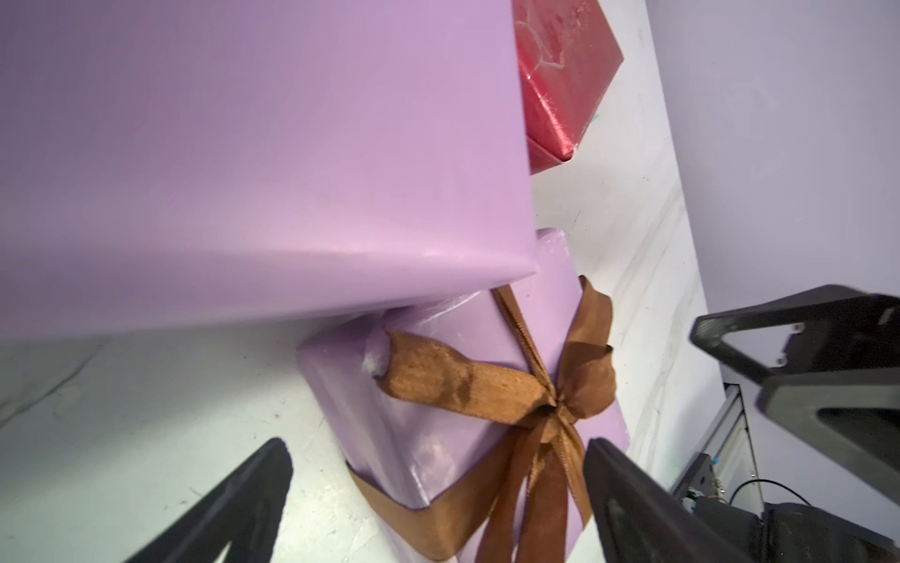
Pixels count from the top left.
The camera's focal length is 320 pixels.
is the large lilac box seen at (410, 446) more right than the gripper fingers Nope
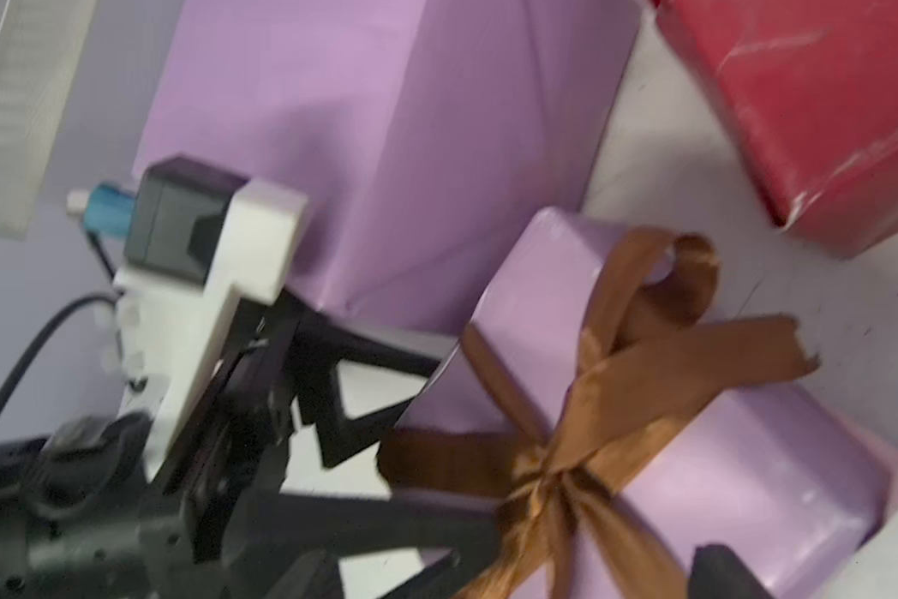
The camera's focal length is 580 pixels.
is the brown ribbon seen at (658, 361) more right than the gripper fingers Yep
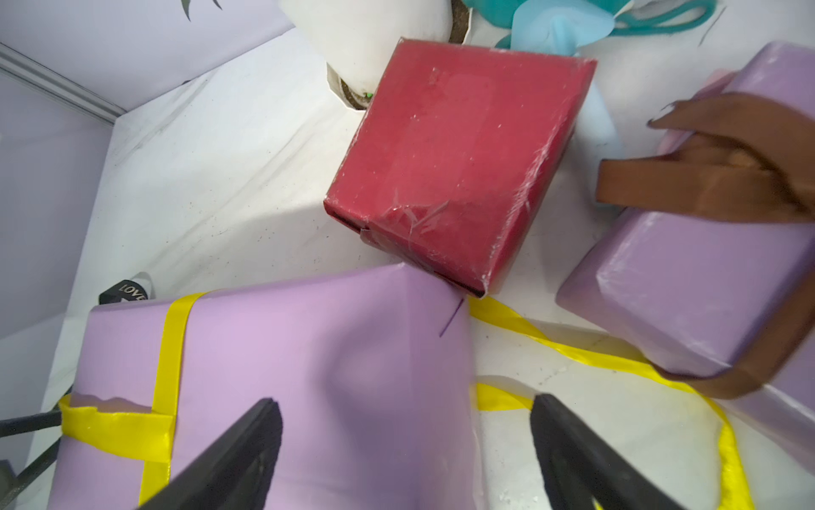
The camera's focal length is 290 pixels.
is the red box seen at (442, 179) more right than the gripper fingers Yep
